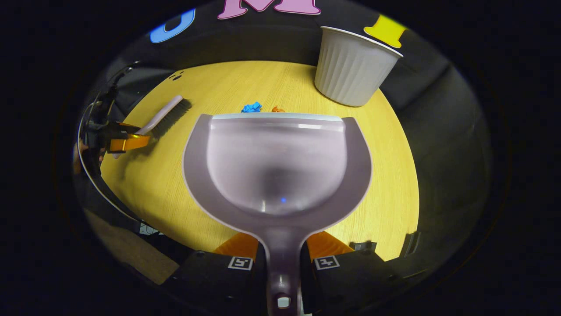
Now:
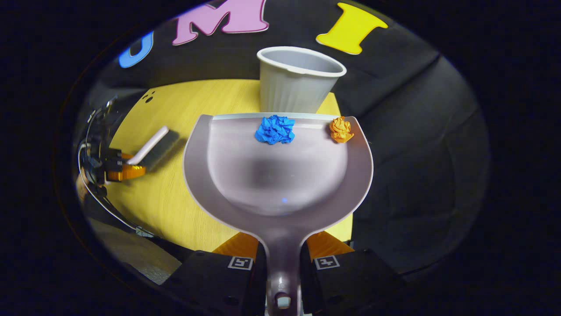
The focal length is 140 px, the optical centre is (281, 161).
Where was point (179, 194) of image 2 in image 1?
hidden
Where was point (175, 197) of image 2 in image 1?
hidden
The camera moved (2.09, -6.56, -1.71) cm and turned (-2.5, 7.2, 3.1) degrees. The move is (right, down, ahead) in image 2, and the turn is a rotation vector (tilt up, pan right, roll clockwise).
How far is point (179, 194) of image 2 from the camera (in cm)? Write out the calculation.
Match in image 1: hidden, so can't triangulate
Depth by eye ≈ 27.2 cm
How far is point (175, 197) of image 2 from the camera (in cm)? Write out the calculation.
Match in image 1: hidden, so can't triangulate
Depth by eye ≈ 26.6 cm
